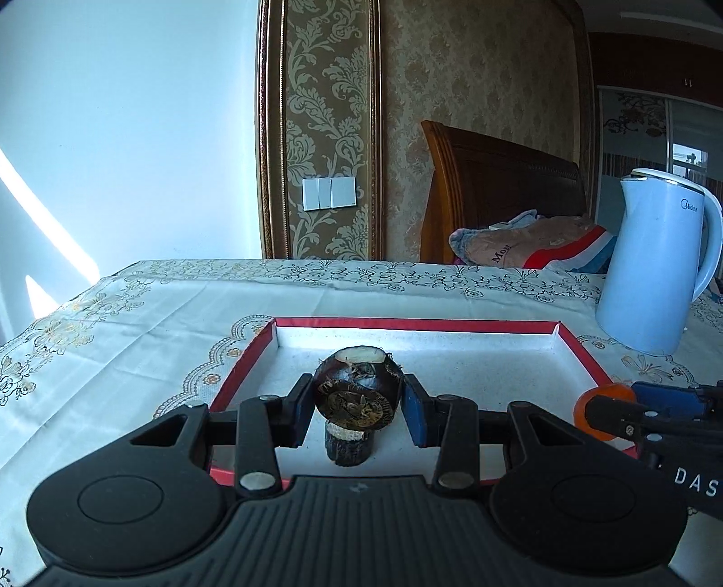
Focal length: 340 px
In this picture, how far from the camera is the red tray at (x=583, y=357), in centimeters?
Depth: 27.5 centimeters.
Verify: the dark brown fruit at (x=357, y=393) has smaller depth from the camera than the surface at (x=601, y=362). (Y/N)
Y
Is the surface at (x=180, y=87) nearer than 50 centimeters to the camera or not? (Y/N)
N
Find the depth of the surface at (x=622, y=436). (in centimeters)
Depth: 11.7 centimeters.
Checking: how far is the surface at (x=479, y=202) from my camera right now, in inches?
It's roughly 49.3 inches from the lens.
